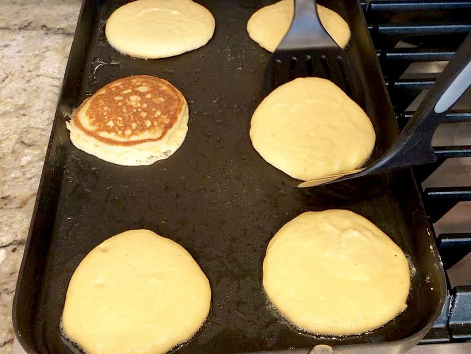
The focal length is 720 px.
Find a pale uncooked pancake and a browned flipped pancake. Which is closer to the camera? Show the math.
Pale uncooked pancake: at (335, 273), depth ≈ 53.8 cm
Browned flipped pancake: at (131, 120), depth ≈ 62.2 cm
Compare the depths: 53.8 < 62.2
Answer: pale uncooked pancake
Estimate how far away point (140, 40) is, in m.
0.697
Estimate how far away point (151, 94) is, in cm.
64.0
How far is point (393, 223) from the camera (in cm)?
58.5
